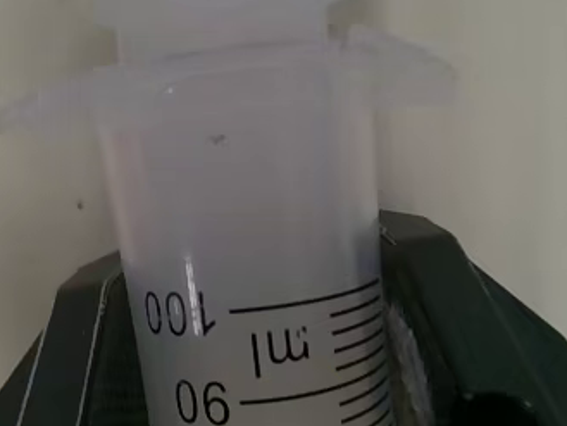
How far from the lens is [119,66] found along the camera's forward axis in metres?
0.076

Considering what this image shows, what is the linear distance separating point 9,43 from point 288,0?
55 millimetres

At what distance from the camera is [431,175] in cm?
10.6

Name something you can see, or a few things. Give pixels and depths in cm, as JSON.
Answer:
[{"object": "barrel", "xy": [247, 218], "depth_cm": 7.6}]

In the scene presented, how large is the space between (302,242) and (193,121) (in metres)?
0.018

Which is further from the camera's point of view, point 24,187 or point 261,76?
point 24,187

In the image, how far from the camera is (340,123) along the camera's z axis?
0.263 ft

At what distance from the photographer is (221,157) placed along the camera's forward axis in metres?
0.075

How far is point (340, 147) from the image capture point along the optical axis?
3.16 inches

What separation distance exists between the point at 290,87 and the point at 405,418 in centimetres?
4.1

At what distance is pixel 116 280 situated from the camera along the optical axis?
8.4 cm

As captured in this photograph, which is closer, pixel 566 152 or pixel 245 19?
pixel 245 19

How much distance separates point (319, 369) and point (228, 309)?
0.041 feet

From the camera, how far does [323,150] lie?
79 millimetres

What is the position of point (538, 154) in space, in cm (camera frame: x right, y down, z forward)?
(3.8, -0.9, 10.8)

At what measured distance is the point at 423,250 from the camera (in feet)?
0.269

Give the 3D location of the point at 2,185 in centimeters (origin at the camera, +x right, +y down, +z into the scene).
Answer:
(-4.6, -0.5, 10.7)
